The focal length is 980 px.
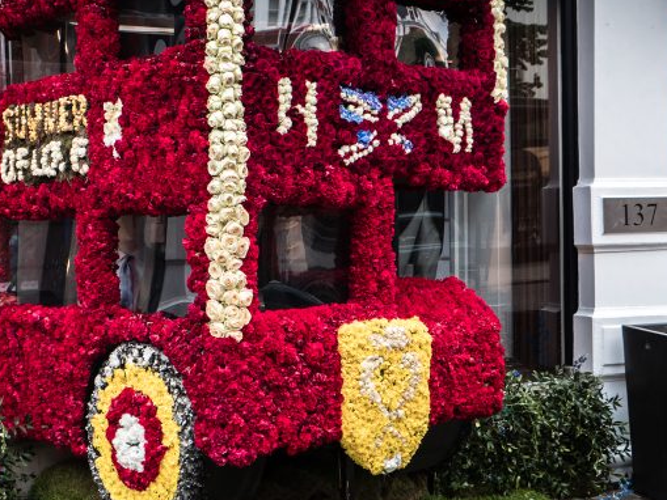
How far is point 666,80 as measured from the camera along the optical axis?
265 inches

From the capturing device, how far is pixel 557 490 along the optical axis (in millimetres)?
5788

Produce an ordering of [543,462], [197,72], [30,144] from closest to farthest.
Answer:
[197,72] < [30,144] < [543,462]

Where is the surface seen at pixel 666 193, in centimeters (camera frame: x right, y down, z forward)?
(214, -36, 667)

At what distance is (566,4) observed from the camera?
6668 mm

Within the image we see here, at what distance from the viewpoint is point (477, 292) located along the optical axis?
6480 millimetres

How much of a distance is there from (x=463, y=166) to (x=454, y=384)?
3.60ft

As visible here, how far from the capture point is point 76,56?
463 cm

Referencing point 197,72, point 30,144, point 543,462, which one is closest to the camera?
point 197,72

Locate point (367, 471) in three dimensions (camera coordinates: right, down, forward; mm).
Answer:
(170, 1132, 5001)

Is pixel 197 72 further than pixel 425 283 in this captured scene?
No

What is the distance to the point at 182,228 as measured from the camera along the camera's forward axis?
200 inches

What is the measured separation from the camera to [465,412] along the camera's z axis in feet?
16.1

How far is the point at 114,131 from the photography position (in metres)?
4.37

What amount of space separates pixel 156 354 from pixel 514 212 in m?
3.15

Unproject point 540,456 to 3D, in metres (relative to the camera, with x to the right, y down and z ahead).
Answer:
(1.18, 1.20, 5.79)

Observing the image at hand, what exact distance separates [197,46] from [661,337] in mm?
3255

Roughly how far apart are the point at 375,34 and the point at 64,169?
1.62 m

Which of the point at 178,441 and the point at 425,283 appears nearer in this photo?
the point at 178,441

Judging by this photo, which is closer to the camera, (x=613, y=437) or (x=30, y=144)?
(x=30, y=144)

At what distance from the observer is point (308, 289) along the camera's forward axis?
16.8ft

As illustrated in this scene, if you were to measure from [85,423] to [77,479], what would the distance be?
514mm

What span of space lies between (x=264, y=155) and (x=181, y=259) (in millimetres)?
1088
